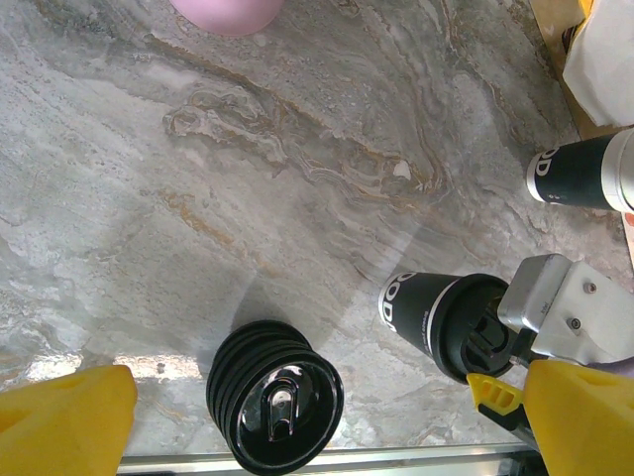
the spot at (537, 162) z-depth - 45 cm
dist the spot at (169, 102) to the coffee cup at (426, 312) - 26 cm
3D dist the spot at (245, 44) to the spot at (618, 114) - 39 cm
lens-to-coffee cup at (426, 312) distance - 31 cm
straight-line distance the spot at (269, 349) to the spot at (419, 302) - 13 cm
the spot at (618, 114) depth - 41 cm
Distance (the spot at (537, 162), the spot at (156, 397)) - 47 cm
